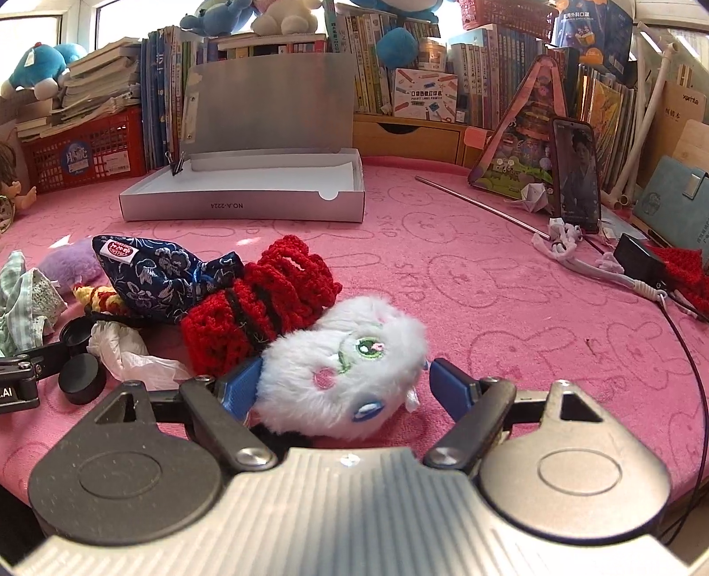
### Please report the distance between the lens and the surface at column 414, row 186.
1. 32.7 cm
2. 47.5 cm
2.

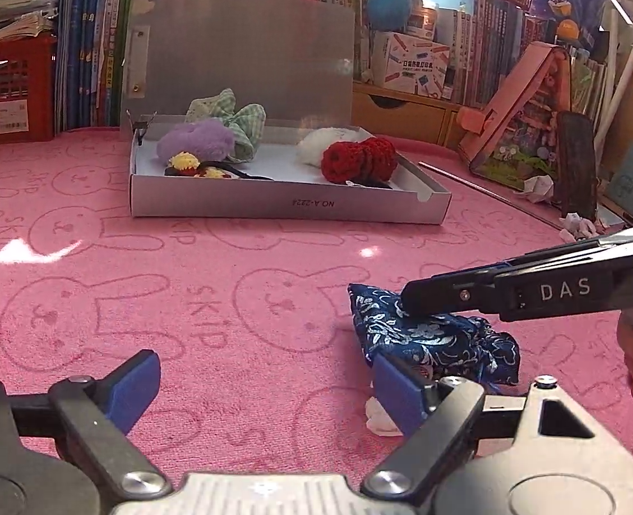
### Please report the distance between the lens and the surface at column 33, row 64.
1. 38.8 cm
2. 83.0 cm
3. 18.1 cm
1.

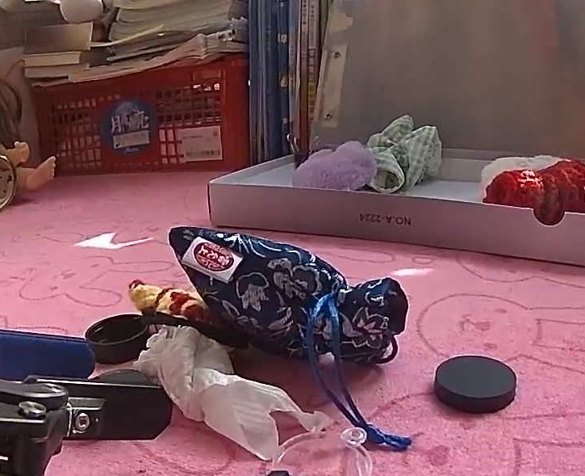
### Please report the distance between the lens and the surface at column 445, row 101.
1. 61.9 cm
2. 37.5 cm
1.

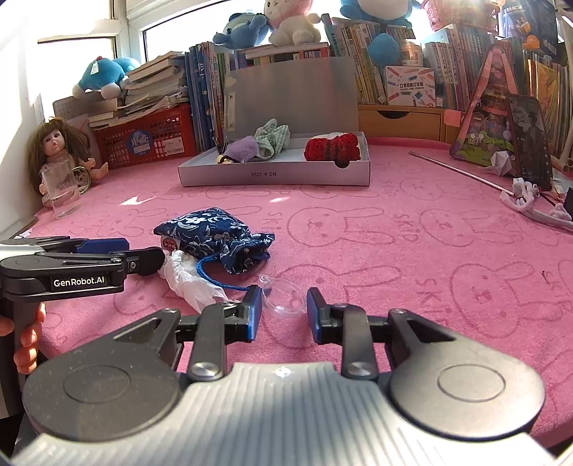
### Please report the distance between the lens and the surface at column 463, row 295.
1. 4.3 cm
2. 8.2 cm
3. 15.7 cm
3.

